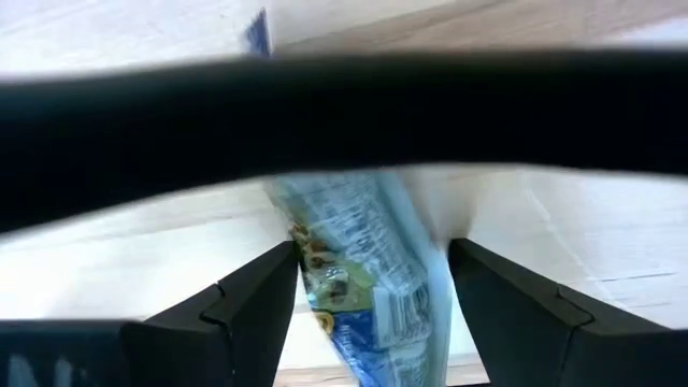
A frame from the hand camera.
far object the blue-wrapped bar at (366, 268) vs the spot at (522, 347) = the blue-wrapped bar at (366, 268)
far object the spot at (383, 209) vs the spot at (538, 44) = the spot at (383, 209)
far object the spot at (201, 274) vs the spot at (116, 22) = the spot at (201, 274)
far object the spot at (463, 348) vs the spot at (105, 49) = the spot at (463, 348)
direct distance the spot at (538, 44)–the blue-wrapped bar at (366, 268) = 0.07 m
